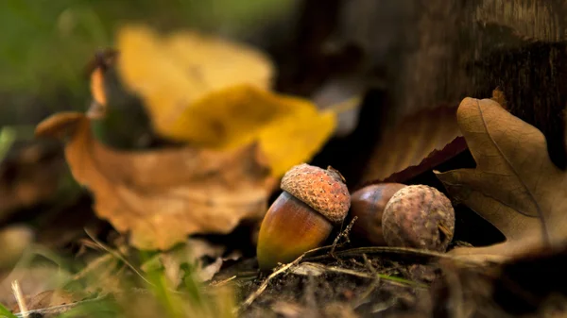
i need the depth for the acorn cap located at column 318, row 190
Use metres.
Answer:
about 0.177 m
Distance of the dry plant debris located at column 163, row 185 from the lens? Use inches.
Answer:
about 10.2 in
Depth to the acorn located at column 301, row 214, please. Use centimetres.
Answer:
about 17.9 cm
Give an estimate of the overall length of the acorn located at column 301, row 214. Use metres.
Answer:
about 0.029 m
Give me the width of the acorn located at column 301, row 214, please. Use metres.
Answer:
about 0.015 m
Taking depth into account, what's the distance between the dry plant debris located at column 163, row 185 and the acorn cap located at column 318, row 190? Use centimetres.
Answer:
about 9.5 cm
